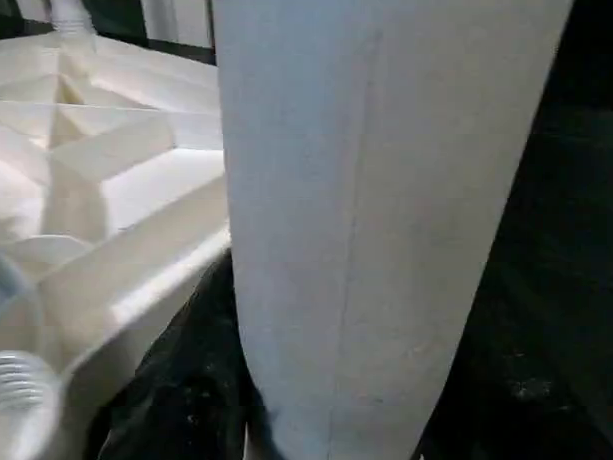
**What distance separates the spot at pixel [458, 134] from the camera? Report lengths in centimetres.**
about 4.6 cm

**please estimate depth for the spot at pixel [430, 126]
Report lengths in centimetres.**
about 4.5 cm

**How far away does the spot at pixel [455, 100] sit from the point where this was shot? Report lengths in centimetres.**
about 4.4 cm

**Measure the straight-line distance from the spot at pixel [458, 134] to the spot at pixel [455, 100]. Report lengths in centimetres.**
about 0.4 cm

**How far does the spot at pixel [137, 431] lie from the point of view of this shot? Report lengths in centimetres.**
about 5.5 cm

